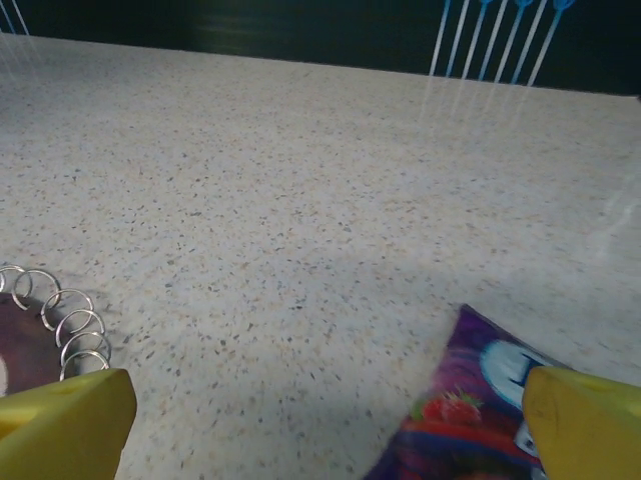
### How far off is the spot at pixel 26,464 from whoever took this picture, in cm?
6.3 cm.

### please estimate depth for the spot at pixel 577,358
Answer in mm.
196 mm.

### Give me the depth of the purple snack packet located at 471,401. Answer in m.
0.149 m.

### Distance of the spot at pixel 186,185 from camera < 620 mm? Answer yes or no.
Yes.

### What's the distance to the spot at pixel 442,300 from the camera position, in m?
0.219 m.

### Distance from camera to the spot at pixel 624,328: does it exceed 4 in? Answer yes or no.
Yes.

